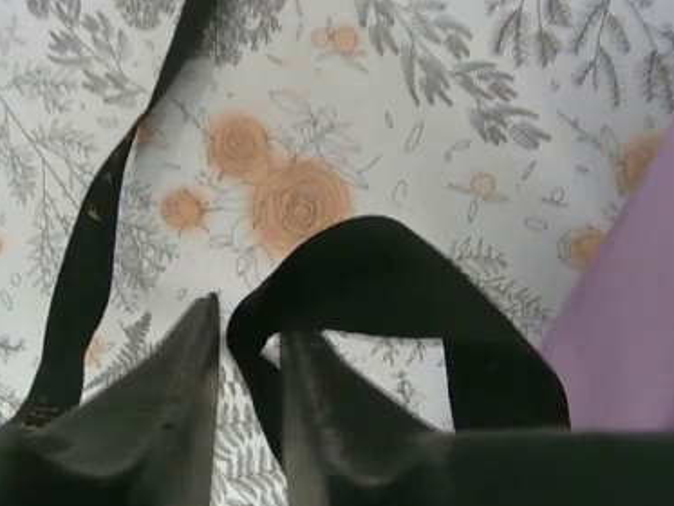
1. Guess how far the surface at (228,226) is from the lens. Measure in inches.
12.6 in
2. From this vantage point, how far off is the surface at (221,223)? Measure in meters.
0.321 m
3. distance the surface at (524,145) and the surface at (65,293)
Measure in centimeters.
21.9 cm
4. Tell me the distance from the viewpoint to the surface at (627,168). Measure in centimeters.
28.5 cm
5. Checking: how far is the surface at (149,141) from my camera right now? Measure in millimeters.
335 mm
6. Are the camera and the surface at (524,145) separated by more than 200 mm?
Yes
